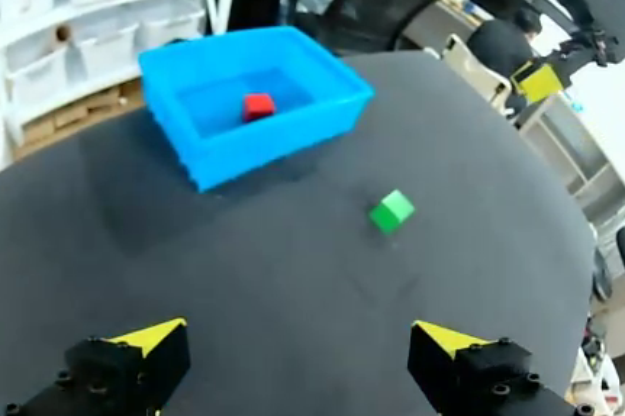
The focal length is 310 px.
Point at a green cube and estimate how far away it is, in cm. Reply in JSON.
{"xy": [393, 209], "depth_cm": 30.2}
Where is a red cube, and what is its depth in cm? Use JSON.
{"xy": [258, 105], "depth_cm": 32.5}
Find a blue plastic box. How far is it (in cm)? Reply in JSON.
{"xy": [196, 81], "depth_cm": 35.0}
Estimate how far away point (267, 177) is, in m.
0.316
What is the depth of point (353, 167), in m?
0.360
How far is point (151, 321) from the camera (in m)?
0.210
